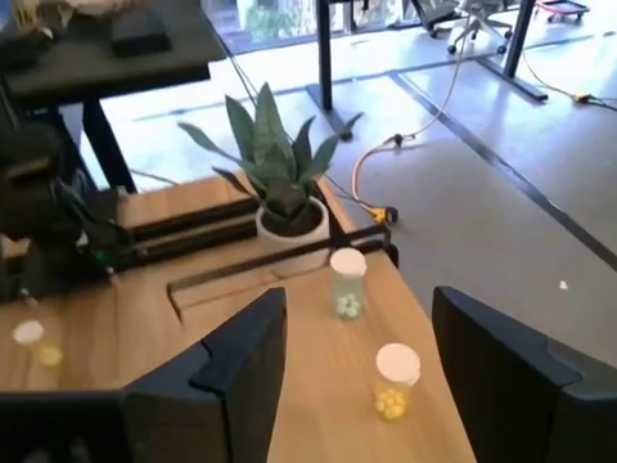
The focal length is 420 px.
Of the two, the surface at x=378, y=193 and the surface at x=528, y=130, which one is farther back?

The surface at x=528, y=130

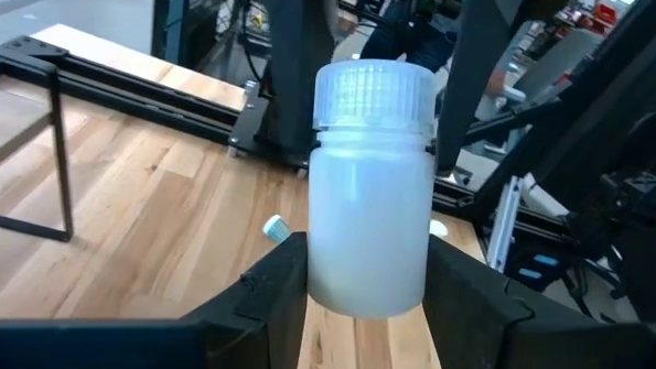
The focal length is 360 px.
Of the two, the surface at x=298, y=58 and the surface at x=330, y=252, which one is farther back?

The surface at x=298, y=58

